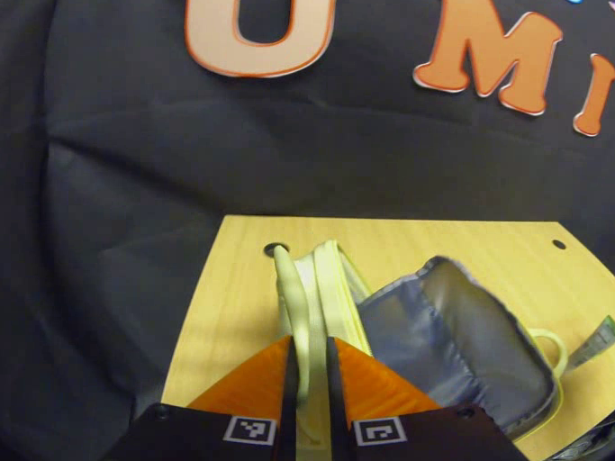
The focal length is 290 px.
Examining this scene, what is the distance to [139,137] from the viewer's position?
0.564 m

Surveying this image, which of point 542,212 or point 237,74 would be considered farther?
point 542,212

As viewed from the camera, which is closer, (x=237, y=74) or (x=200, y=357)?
(x=200, y=357)

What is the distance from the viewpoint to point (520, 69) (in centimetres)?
42.5

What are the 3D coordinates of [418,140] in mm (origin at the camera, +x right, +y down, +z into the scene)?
(259, -238, 607)

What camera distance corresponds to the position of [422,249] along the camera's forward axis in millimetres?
660

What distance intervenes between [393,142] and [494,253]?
428 mm

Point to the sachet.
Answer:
(600,334)

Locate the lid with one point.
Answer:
[334, 284]

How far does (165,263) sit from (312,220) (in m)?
0.447

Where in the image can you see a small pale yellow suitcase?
[457,348]

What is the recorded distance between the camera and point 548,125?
0.515 metres

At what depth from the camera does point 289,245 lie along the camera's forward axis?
0.650 metres

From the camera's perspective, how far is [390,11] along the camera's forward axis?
0.384 metres

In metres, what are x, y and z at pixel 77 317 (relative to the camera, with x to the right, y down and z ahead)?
(-0.584, 0.259, 0.529)

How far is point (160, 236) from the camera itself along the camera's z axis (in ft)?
2.385

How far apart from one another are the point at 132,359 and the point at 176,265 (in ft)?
1.414

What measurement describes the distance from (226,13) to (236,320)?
0.644 m

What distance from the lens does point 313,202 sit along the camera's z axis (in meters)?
0.756

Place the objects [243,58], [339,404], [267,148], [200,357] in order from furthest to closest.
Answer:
[267,148] > [243,58] > [200,357] > [339,404]
